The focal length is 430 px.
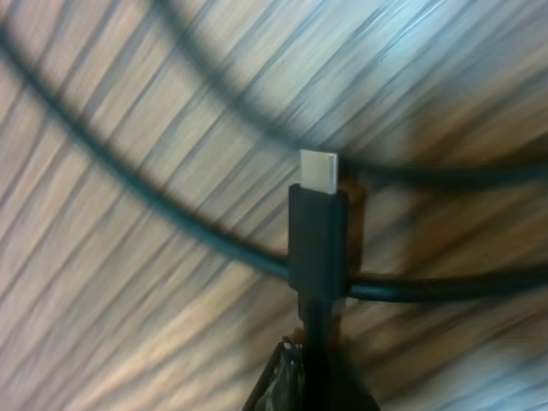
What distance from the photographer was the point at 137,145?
0.105 m

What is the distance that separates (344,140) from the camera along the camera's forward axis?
0.086 m

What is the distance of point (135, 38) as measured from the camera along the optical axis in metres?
0.099

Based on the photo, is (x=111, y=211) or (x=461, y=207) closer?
(x=461, y=207)

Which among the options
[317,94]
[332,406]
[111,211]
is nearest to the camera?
[332,406]

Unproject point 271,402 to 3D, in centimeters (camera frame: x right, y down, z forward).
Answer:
(0.0, 3.1, 6.7)

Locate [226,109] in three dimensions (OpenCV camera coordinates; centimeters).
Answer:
(-1.0, -2.1, 9.5)

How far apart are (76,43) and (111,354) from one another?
0.081 m

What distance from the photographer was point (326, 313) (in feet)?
0.299

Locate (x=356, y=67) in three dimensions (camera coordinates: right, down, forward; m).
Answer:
(0.016, -0.027, 0.083)

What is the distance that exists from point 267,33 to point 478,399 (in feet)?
0.299

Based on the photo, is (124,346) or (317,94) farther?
(124,346)

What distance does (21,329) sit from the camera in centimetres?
13.3

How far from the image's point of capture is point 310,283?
0.290 ft

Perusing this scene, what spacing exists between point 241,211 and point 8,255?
0.245 ft

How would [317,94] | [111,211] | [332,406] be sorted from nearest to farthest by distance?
[332,406] → [317,94] → [111,211]

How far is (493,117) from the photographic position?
0.075 m

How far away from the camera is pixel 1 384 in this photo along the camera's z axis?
142mm

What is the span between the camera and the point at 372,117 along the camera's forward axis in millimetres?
84

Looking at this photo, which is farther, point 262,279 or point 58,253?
point 58,253

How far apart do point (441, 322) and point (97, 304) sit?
90mm

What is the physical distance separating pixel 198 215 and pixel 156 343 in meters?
0.039

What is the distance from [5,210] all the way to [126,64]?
57 mm
